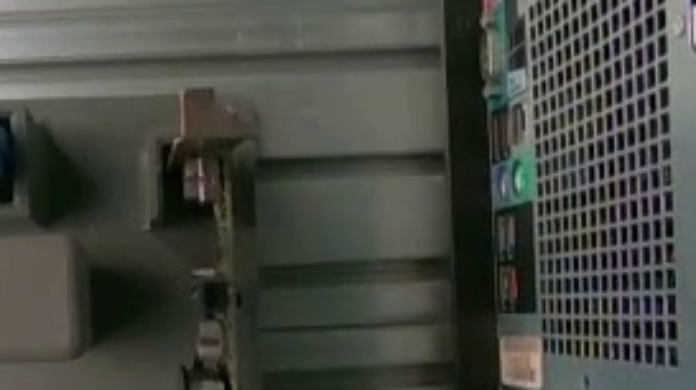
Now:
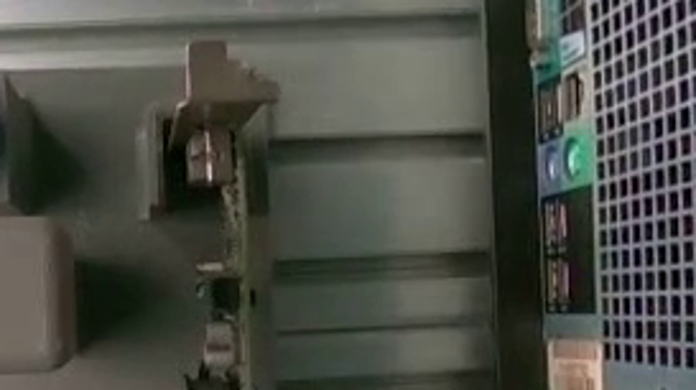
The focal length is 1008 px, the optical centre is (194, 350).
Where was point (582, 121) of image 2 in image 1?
[525, 146]
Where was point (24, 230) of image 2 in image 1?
[49, 245]
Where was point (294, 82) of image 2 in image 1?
[278, 108]
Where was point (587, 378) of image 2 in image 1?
[530, 368]
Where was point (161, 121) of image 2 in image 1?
[161, 145]
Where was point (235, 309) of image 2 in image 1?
[224, 309]
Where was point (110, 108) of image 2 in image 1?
[116, 133]
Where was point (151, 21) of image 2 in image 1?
[152, 55]
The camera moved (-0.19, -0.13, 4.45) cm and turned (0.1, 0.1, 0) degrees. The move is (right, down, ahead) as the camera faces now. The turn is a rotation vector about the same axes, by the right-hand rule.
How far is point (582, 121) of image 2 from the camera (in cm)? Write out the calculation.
Same point in image 1: (525, 146)
Lens distortion: small
Corrected for the turn = (525, 146) rotated by (-0.1, -0.1, 0) degrees = (523, 148)
Parallax in x = 523 - 582 = -59 px
Pixels from centre = 523 - 194 = 329 px
Depth = (focal length · move right - pixels from centre · move ahead) / parallax = (1008 · (-0.19) - 329 · 4.45) / (-59) = (-191.52 - 1464.05) / (-59) = -1655.57 / (-59) = 28.1 cm
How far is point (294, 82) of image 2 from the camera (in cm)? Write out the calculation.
Same point in image 1: (278, 108)
Lens distortion: small
Corrected for the turn = (278, 108) rotated by (-0.1, -0.1, 0) degrees = (276, 110)
Parallax in y = 110 - 82 = 28 px
Pixels from centre = 110 - 350 = -240 px
Depth = (focal length · move down - pixels from centre · move ahead) / parallax = (1008 · (-0.13) - (-240) · 4.45) / 28 = (-131.04 - (-1068)) / 28 = 936.96 / 28 = 33.5 cm
